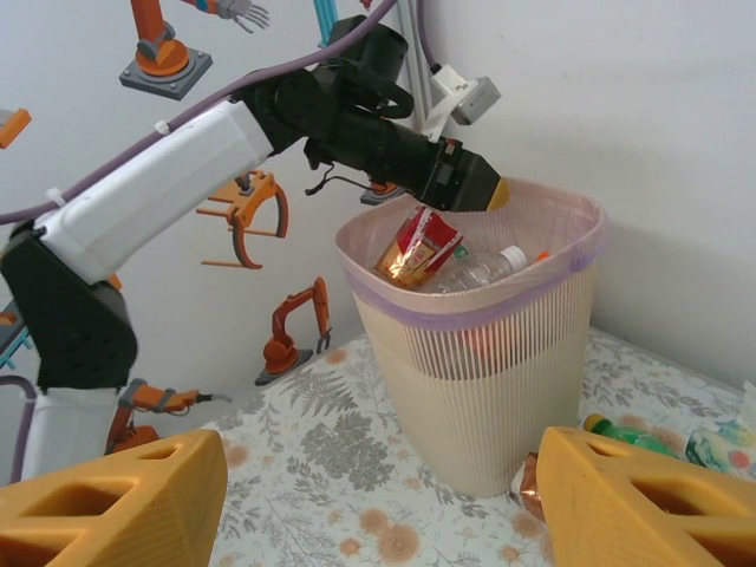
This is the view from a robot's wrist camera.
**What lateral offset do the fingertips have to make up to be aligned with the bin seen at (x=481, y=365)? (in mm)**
right 92

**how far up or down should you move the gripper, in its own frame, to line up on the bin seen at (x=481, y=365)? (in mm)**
down 182

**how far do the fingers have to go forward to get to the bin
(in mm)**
276

